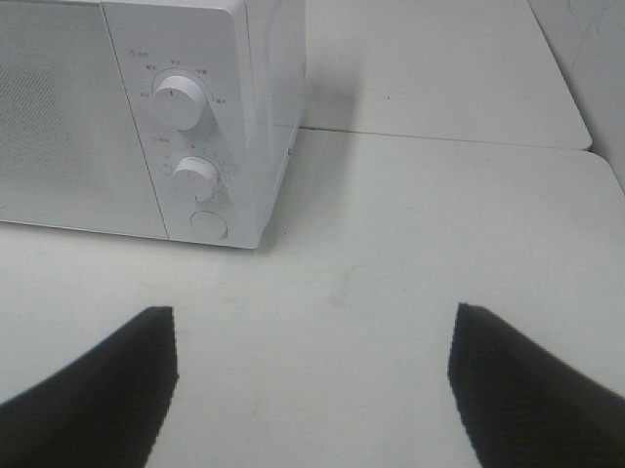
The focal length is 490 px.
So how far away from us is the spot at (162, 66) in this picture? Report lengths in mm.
361

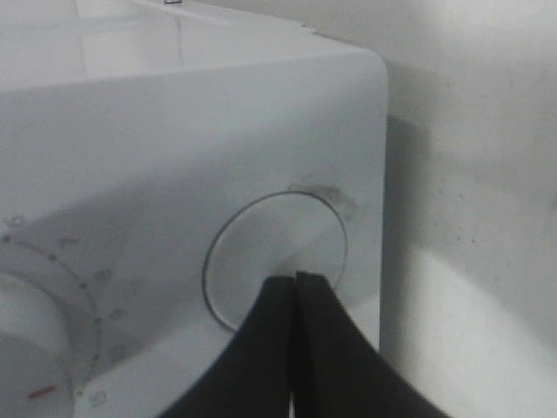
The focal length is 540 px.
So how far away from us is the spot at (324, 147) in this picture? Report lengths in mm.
117

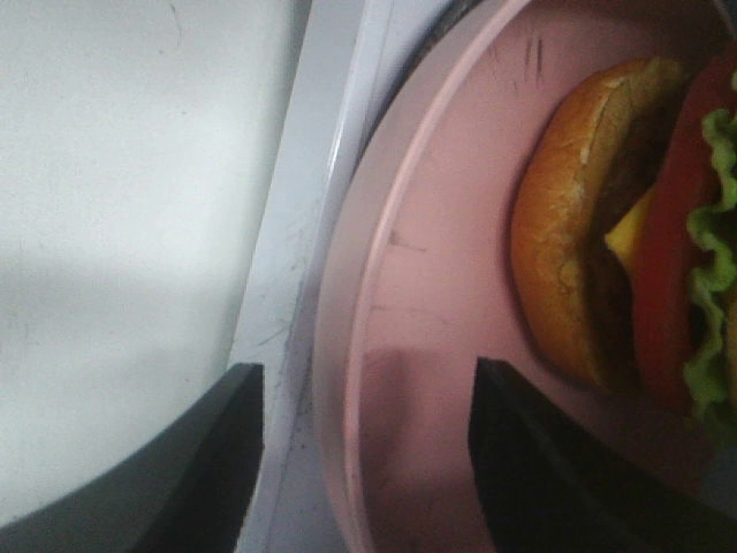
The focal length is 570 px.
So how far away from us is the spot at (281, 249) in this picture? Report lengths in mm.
147

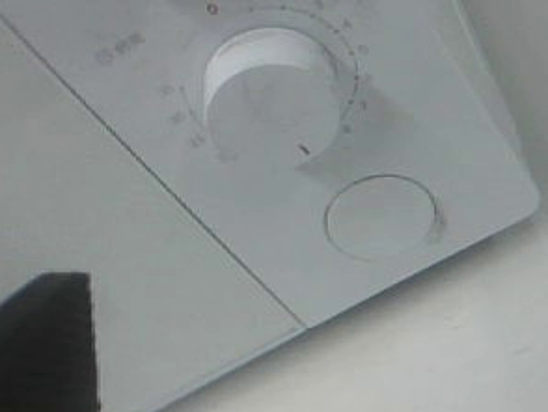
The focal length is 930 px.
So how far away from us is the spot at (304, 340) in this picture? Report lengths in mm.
352

